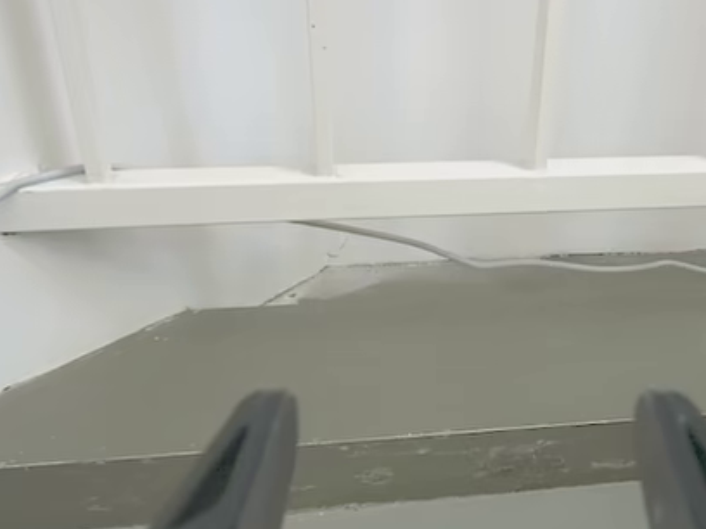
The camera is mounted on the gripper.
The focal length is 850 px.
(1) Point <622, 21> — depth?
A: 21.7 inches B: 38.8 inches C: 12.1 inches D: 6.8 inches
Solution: B: 38.8 inches
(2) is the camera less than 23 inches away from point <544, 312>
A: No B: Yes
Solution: A: No
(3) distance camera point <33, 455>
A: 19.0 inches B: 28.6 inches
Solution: B: 28.6 inches
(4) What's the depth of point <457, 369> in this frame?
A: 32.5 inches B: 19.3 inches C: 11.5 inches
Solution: A: 32.5 inches
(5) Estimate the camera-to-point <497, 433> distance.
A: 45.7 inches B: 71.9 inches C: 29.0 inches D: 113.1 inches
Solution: C: 29.0 inches
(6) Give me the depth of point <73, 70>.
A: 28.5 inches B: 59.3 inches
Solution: A: 28.5 inches
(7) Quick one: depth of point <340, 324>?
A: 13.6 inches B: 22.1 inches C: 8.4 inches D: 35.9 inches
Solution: D: 35.9 inches
